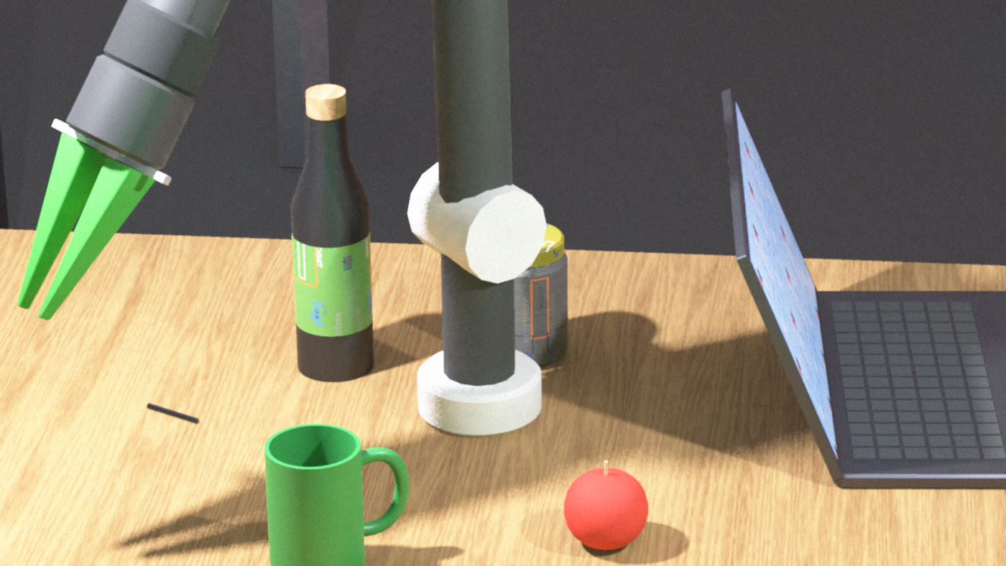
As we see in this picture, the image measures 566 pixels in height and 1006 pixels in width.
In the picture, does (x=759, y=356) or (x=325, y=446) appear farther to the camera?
(x=759, y=356)

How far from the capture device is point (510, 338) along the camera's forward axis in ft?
8.198

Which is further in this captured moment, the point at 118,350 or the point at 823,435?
the point at 118,350

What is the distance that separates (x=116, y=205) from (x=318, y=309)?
33.7 centimetres

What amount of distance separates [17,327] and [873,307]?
687 mm

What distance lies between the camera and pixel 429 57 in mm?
5520

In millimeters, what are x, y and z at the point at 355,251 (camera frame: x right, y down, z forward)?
(-113, -24, 2544)

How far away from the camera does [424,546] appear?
2352 mm

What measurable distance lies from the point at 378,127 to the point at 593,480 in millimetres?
2961

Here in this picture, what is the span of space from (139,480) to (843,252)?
2.489 m

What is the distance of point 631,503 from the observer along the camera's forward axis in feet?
7.609

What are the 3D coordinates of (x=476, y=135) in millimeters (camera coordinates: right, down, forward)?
(-19, -107, 2411)

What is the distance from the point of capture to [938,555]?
2.333 m

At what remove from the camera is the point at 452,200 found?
96.07 inches

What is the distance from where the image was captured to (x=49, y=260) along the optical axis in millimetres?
2279

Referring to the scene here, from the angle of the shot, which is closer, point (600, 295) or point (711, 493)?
point (711, 493)

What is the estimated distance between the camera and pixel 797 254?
2645mm
